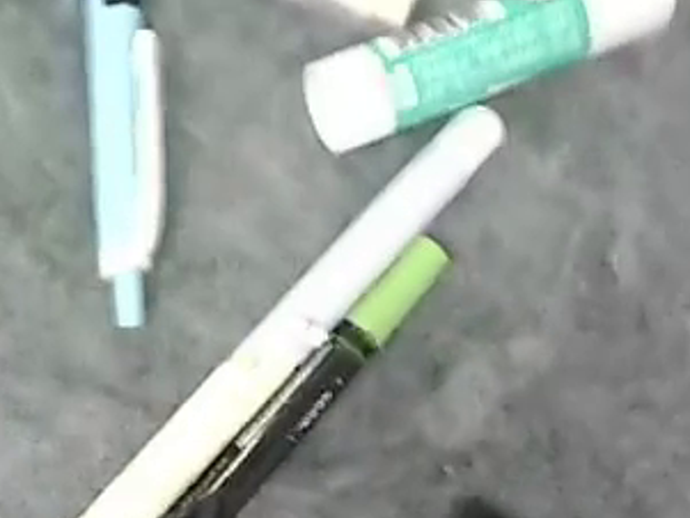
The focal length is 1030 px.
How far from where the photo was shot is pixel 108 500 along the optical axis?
0.203 meters

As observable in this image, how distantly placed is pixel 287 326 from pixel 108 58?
0.066 metres

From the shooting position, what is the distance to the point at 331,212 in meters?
0.227

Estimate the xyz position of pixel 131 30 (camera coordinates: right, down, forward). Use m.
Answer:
(-0.044, -0.047, 0.218)

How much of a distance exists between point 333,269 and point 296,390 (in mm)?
27

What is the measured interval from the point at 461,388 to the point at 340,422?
2.8 centimetres

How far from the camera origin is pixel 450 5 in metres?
0.240

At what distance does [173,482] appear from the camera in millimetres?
203

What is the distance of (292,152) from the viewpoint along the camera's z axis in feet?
0.744

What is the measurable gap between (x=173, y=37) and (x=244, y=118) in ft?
0.073

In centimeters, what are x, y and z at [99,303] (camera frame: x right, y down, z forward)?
(-5.1, 0.9, 21.3)

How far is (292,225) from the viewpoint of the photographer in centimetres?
22.4

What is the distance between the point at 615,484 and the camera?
23.0 cm

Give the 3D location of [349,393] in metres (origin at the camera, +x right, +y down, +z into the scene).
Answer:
(0.001, 0.029, 0.221)

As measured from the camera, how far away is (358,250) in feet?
0.723

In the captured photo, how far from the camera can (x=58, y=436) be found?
0.207 meters

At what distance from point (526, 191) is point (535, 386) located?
1.73 inches

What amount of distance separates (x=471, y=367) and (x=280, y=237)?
0.166ft
